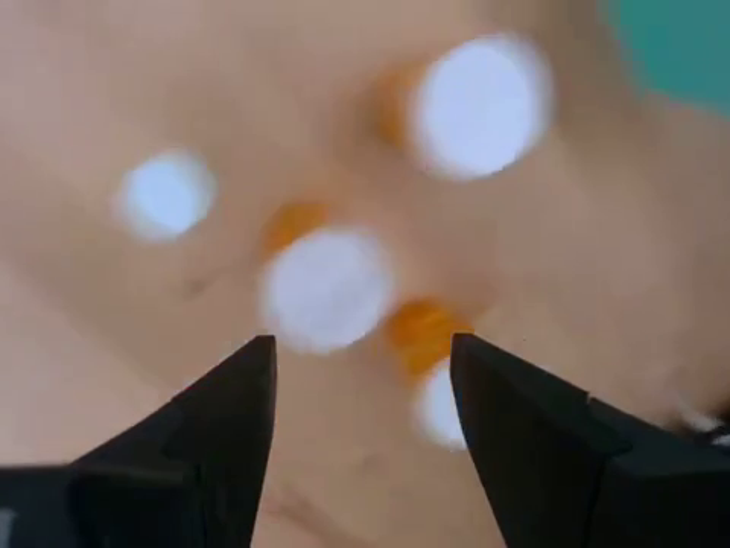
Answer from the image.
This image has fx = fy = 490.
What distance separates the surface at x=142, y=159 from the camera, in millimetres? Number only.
208
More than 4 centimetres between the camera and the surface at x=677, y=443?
Yep.
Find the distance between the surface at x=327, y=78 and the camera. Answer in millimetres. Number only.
215
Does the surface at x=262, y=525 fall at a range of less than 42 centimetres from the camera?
Yep.
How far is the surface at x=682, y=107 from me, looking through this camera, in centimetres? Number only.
26.1
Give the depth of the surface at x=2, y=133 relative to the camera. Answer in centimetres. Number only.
19.2
